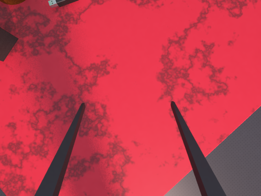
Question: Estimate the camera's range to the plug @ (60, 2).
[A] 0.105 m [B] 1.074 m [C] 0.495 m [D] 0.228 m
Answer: [D] 0.228 m

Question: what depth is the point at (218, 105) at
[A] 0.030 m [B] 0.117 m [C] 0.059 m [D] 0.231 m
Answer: [D] 0.231 m

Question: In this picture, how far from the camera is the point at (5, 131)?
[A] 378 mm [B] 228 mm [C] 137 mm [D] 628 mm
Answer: [B] 228 mm

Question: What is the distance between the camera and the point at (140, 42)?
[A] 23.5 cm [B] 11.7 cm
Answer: [A] 23.5 cm

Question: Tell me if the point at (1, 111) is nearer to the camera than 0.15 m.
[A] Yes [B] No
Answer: [B] No

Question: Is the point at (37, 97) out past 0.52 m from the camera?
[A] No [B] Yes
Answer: [A] No

